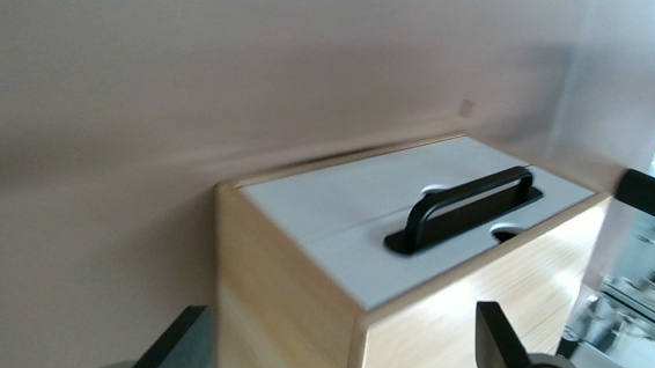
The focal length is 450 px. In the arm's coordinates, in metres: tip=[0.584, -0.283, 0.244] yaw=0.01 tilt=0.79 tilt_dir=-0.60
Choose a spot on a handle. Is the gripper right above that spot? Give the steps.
Handle: at (469, 215)
Going straight down, the gripper lands at: (145, 105)
Gap right in the picture: about 0.191 m
Gap up in the picture: about -0.106 m
Picture right, in the arm's axes = (cos(yaw), sin(yaw)) = (cos(0.01), sin(0.01)) = (1.000, 0.010)
Picture up, in the arm's axes = (-sin(yaw), cos(yaw)) = (-0.010, 1.000)
Move = gap right * picture right + gap up * picture up = 0.191 * (1.000, 0.010) + (-0.106) * (-0.010, 1.000) = (0.192, -0.104) m
New position = tip + move = (0.584, -0.283) + (0.192, -0.104) = (0.776, -0.387) m
Distance to move = sqrt(0.192^2 + (-0.104)^2) = 0.218 m
Lined up (within 0.02 m)? 0.218 >= 0.02, so no
